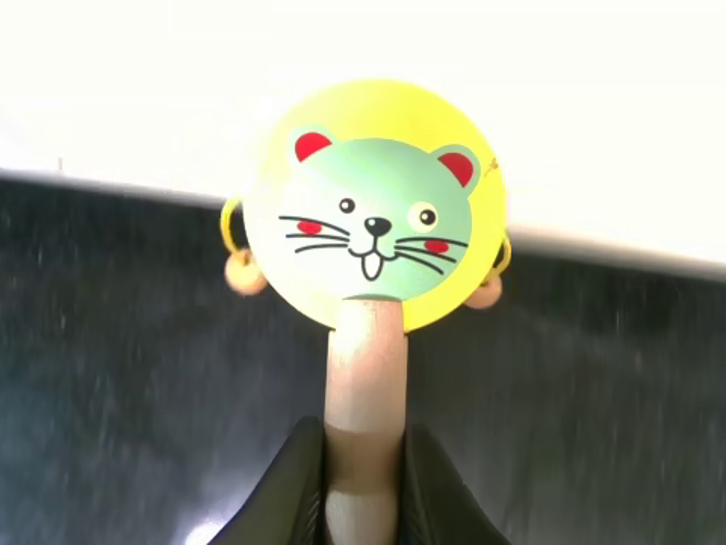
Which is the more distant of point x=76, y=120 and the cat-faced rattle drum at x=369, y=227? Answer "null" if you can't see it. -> point x=76, y=120
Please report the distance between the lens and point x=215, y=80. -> 16.6 centimeters
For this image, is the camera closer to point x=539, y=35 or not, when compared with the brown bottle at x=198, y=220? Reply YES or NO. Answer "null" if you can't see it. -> null
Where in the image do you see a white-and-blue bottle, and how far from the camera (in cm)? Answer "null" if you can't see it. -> null
